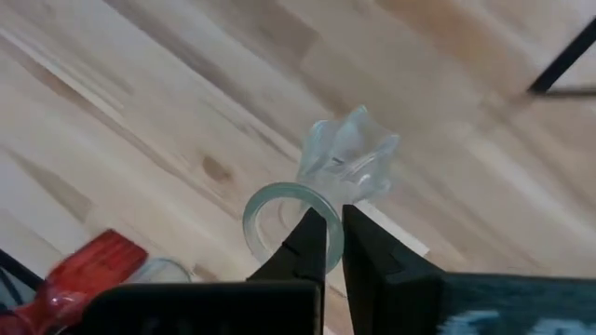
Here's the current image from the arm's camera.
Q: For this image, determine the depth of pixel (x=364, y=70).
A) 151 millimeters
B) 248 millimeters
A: B
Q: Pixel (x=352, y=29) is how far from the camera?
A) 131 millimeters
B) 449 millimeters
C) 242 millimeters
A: C
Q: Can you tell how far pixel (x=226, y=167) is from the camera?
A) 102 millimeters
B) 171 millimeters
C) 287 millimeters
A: C
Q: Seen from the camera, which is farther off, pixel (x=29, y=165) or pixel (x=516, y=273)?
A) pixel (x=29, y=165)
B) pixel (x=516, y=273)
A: A
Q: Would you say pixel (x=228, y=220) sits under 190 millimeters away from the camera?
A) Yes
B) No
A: B
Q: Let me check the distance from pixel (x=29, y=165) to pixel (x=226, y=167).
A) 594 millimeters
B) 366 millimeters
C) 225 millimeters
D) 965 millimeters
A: C
